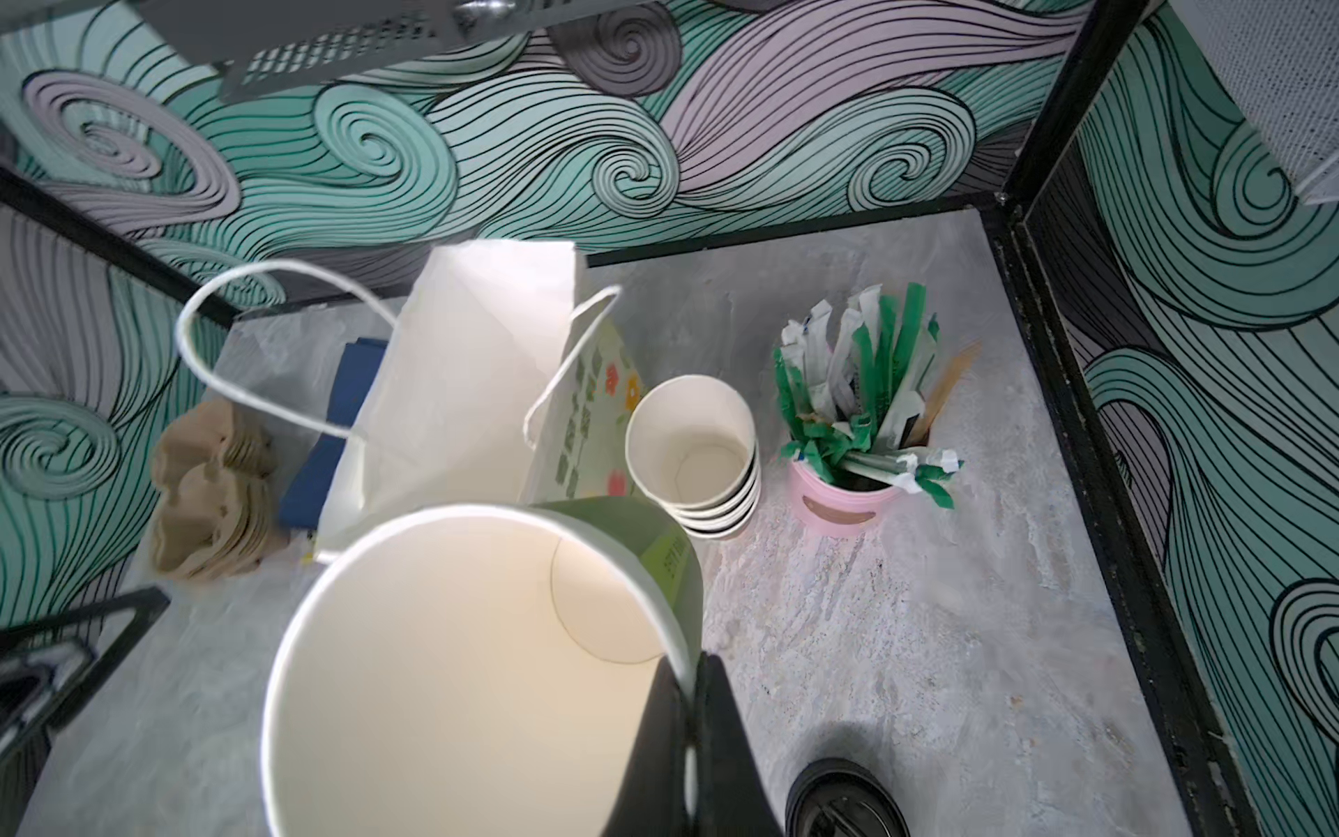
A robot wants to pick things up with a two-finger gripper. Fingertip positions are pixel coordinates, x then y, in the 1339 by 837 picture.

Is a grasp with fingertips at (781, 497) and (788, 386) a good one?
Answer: No

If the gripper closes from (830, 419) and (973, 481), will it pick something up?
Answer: No

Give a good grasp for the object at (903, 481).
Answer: [[887, 521], [907, 383]]

